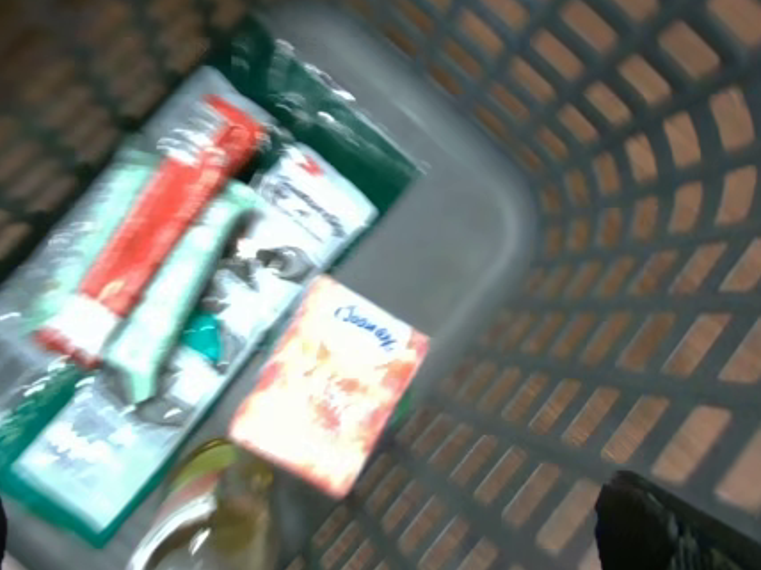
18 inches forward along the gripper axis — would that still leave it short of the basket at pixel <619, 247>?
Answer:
No
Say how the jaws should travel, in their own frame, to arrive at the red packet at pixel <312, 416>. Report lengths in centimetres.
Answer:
0.4 right, 6.7 down, 11.2 forward
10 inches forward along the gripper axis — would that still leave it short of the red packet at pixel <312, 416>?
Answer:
No
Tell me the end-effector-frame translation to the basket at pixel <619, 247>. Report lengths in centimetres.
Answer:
15.0 right, 2.5 down, 18.6 forward
